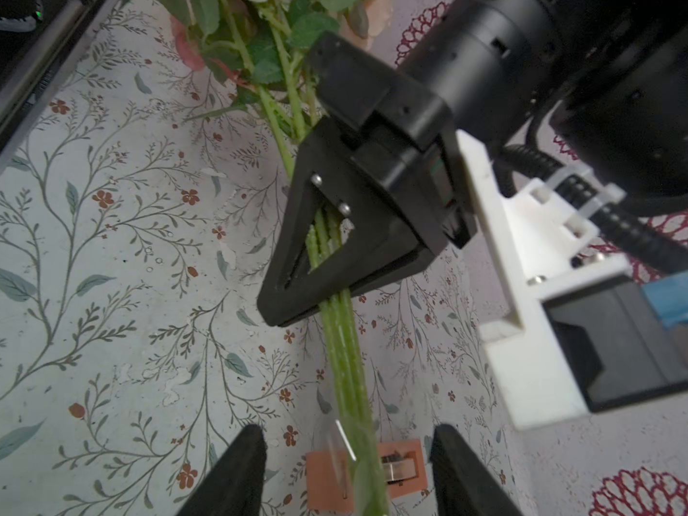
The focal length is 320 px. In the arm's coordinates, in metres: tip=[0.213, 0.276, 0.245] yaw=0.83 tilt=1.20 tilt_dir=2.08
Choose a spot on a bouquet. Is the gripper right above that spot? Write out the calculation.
Bouquet: pixel (248, 26)
Spot straight below the gripper: (151, 479)
Gap right in the picture ≈ -0.065 m (measured in the arm's xy plane; from this camera angle, the point appears right of the landing spot)
Gap up in the picture ≈ 0.228 m
Picture right, in the arm's axes = (cos(yaw), sin(yaw)) = (cos(0.83), sin(0.83)) = (0.675, 0.738)
Picture up, in the arm's axes = (-sin(yaw), cos(yaw)) = (-0.738, 0.675)
Move = gap right × picture right + gap up × picture up = -0.065 × (0.675, 0.738) + 0.228 × (-0.738, 0.675) = (-0.212, 0.106) m
New position = tip + move = (0.213, 0.276) + (-0.212, 0.106) = (0.001, 0.382) m
Length of the move = √((-0.212)² + 0.106²) = 0.237 m
Lined up (within 0.02 m)? 0.237 ≥ 0.02, so no
